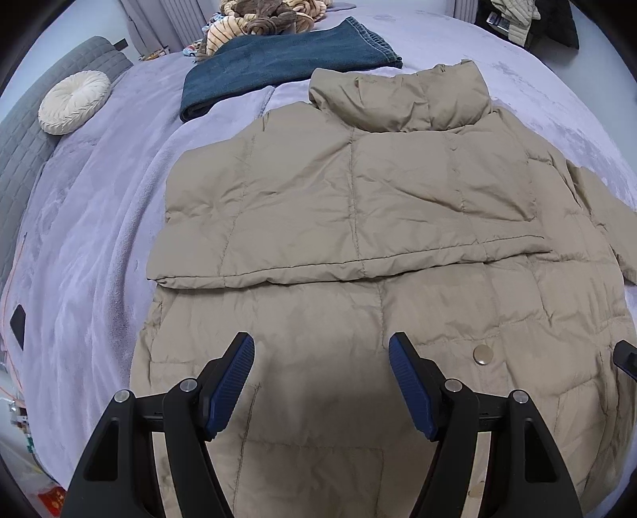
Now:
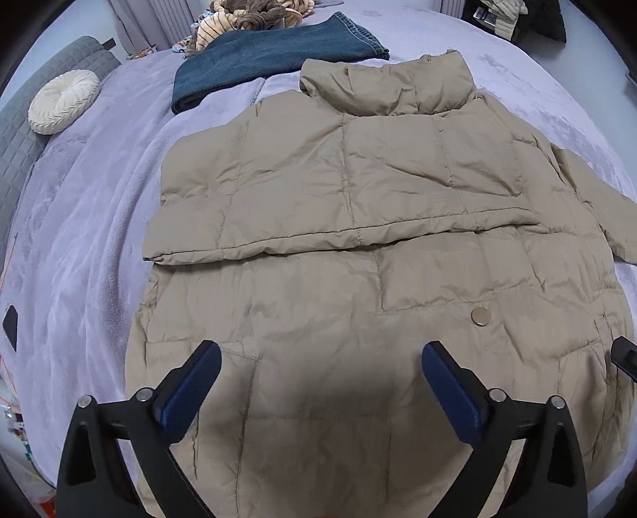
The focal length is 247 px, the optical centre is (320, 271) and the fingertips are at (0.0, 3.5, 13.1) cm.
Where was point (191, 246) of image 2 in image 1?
[193, 272]
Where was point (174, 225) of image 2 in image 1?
[177, 246]
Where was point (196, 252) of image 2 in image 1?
[198, 278]
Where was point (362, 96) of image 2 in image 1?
[373, 111]
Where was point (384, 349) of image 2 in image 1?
[382, 386]
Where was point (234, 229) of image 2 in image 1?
[236, 256]
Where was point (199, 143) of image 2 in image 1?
[204, 159]
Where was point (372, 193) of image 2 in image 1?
[378, 222]
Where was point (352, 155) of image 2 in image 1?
[360, 177]
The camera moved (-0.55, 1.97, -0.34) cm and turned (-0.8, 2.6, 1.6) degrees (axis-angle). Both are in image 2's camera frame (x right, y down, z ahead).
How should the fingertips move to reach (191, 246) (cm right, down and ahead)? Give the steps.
In image 1: (193, 272)
Lens distortion: too large to triangulate
Estimated depth ≈ 17.1 cm
Right of the camera ≈ -10.0 cm
Down from the camera ≈ -2.0 cm
From the fingertips = (right, down, depth) - fingertips = (-10.0, -2.0, 17.1) - (0.0, 3.5, 13.1) = (-10.0, -5.5, 4.0) cm
Would closing now pinch that exact spot? no
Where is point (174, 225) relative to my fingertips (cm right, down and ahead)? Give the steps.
In image 1: (177, 246)
Lens distortion: too large to triangulate
Estimated depth ≈ 18.4 cm
Right of the camera ≈ -12.7 cm
Down from the camera ≈ -4.0 cm
From the fingertips = (right, down, depth) - fingertips = (-12.7, -4.0, 18.4) - (0.0, 3.5, 13.1) = (-12.7, -7.5, 5.3) cm
Would closing now pinch that exact spot? no
